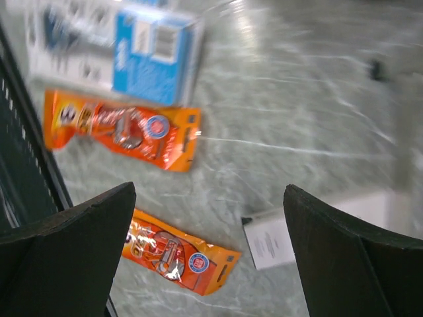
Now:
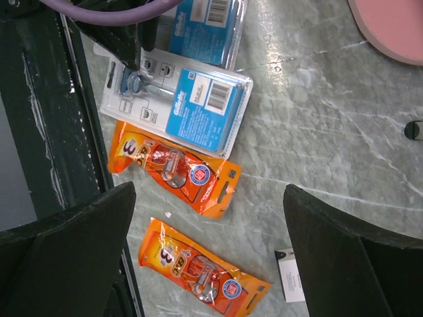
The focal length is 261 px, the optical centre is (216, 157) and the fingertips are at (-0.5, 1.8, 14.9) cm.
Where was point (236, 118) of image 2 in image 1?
[188, 65]
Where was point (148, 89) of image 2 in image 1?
[81, 42]
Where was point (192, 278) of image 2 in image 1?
[155, 256]
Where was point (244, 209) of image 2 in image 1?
[204, 175]
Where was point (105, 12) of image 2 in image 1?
out of view
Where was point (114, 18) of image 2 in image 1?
out of view
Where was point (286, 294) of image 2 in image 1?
[255, 260]
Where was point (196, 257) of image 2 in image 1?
[158, 233]
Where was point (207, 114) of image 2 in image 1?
[156, 64]
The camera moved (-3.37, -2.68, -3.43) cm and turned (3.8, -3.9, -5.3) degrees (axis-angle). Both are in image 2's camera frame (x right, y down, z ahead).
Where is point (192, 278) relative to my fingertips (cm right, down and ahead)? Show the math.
In image 1: (155, 256)
Lens distortion: small
Corrected for the turn = (155, 256) rotated by (-3.8, 3.9, 5.3) degrees = (162, 269)
Disparity in x = 162 − 192 = -30 px
Pixels from centre = 162 − 216 = -54 px
Depth = (focal length × move right − pixels from centre × move ahead) / disparity = (261 × (-3.37) − (-54) × (-3.43)) / (-30) = (-879.57 − 185.22) / (-30) = -1064.79 / (-30) = 35.5 cm
Right of the camera ≈ -3.2 cm
Down from the camera ≈ 16.7 cm
Offset = (right, down, depth) − fingertips = (-3.2, 16.7, 35.5) − (-0.5, 1.8, 14.9) = (-2.7, 14.9, 20.6) cm
Between the fingers? no
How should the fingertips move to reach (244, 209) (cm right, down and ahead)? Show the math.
In image 1: (204, 175)
Lens distortion: small
Corrected for the turn = (204, 175) rotated by (-3.8, 3.9, 5.3) degrees = (219, 192)
Disparity in x = 219 − 244 = -25 px
Pixels from centre = 219 − 216 = 3 px
Depth = (focal length × move right − pixels from centre × move ahead) / disparity = (261 × (-3.37) − 3 × (-3.43)) / (-25) = (-879.57 − (-10.29)) / (-25) = -869.28 / (-25) = 34.8 cm
Right of the camera = (x − centre x) × depth / focal length = (244 − 216) × 34.8 / 261 = 3.7 cm
Down from the camera = (y − centre y) × depth / focal length = (209 − 157) × 34.8 / 261 = 6.9 cm
Offset = (right, down, depth) − fingertips = (3.7, 6.9, 34.8) − (-0.5, 1.8, 14.9) = (4.2, 5.1, 19.9) cm
Between the fingers? no
